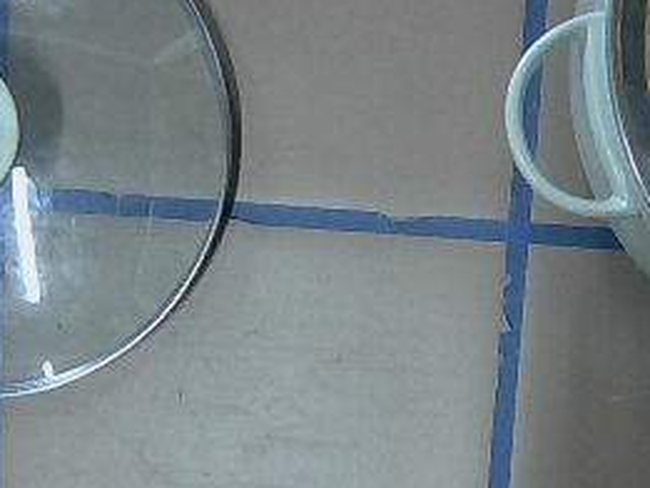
Tell me which of point 267,287 and point 606,123 sits nearer to the lens. Point 606,123.
Please compute the straight-line distance between point 267,287 and point 36,145. 4.8 inches.
What is the depth value of point 36,145? 21.7 inches.
Does point 148,180 sit beyond the 10 inches mark from the camera? Answer yes or no. Yes.
What is the distance between the camera and point 257,65? 21.1 inches.
Looking at this photo, what's the depth of point 449,354? 20.8 inches.
How long would a straight line from point 606,123 to point 257,65 be? 7.7 inches.
Looking at this photo, what's the depth of point 481,90? 20.6 inches.
